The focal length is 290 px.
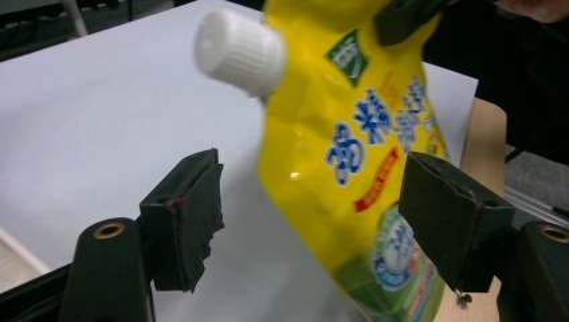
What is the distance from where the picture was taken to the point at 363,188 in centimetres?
12.3

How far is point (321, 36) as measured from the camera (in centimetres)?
12.0

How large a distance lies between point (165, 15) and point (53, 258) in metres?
0.423

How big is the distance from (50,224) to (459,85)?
49.0 cm

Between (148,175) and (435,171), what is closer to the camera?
(435,171)

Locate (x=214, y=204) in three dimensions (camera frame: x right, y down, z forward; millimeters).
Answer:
(-22, 13, 91)

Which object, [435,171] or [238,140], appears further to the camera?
[238,140]

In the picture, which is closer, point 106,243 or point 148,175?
point 106,243

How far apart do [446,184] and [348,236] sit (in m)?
0.049

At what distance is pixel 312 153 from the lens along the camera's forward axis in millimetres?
110

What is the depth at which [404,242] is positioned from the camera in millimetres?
137

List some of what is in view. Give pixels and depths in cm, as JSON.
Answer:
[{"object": "white cap", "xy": [238, 50], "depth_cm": 9.5}]

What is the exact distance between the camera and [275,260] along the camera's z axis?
20.3 centimetres

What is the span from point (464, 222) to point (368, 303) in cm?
7.4

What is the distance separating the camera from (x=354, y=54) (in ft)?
0.431

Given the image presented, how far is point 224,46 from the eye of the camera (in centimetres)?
9.3

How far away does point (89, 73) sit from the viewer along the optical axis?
0.339 meters

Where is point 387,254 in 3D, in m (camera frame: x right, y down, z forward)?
(0.046, 0.041, 0.129)
